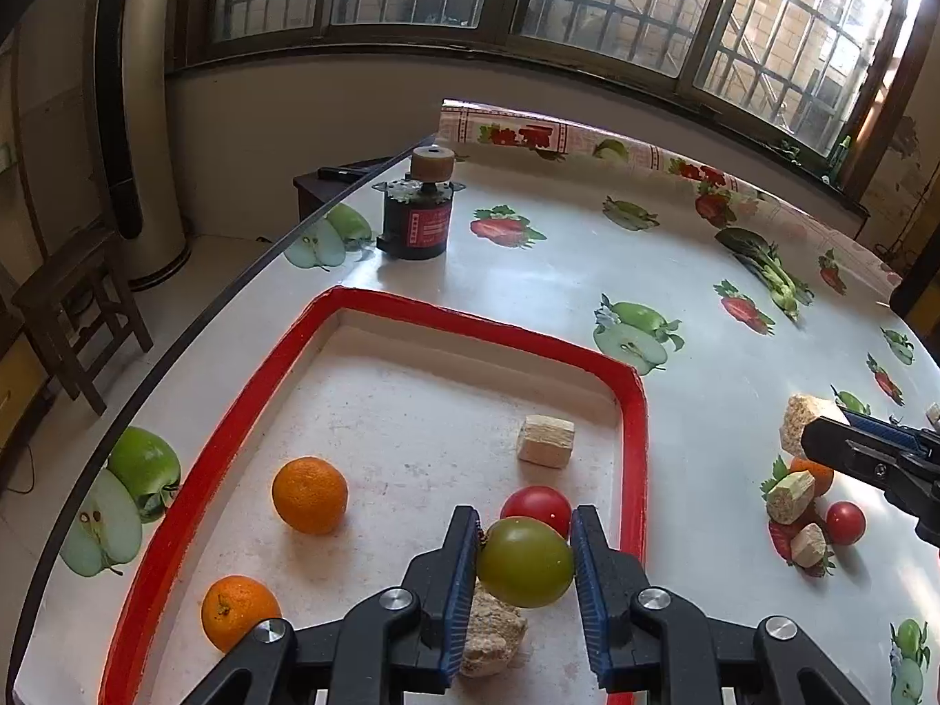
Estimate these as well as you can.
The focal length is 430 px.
**Would a ruler show the beige block located at (546, 440) as wider than 63 millimetres?**
Nope.

**At what distance from the camera does the red-rimmed tray appear? In millimetres, please. Just the number.**
170

